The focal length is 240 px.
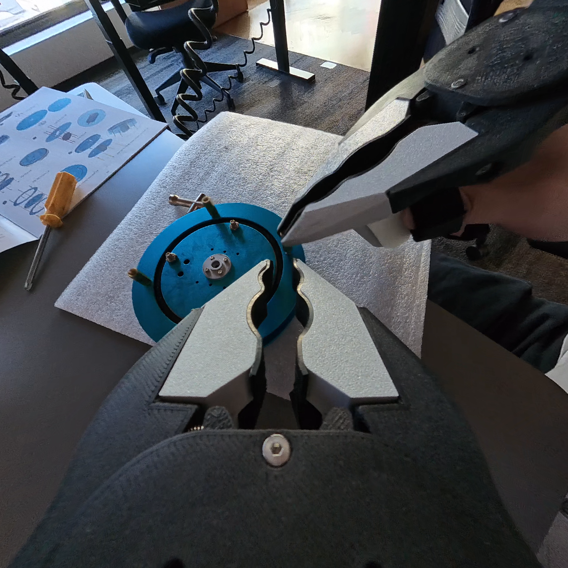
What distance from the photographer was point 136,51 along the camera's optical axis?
2329mm

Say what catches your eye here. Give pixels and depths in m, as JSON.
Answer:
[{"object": "blue disc", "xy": [196, 267], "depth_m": 0.169}, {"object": "dark table", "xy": [61, 369], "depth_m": 0.178}, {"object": "yellow-handled screwdriver", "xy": [55, 203], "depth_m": 0.252}, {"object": "office chair", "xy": [172, 27], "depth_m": 1.308}, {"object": "white foam sheet", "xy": [245, 159], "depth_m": 0.260}]

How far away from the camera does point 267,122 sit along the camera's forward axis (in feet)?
0.989

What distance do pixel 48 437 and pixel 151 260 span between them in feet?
0.436

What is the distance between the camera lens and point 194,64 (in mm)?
1573

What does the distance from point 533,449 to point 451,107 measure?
0.576 feet

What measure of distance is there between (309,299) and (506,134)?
0.100 metres

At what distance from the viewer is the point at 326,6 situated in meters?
2.281

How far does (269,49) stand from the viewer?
2.029 metres

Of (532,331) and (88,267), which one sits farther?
(532,331)

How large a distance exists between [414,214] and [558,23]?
8.5cm

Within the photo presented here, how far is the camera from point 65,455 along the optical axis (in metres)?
0.150

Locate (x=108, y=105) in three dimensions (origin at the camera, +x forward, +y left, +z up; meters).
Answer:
(0.355, 0.262, 0.266)

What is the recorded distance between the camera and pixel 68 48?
2.075 m

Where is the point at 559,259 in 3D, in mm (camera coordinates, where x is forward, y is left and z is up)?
(878, -1017, 90)

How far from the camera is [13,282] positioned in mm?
227

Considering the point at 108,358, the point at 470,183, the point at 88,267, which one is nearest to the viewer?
the point at 470,183

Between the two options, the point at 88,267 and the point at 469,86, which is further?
the point at 88,267
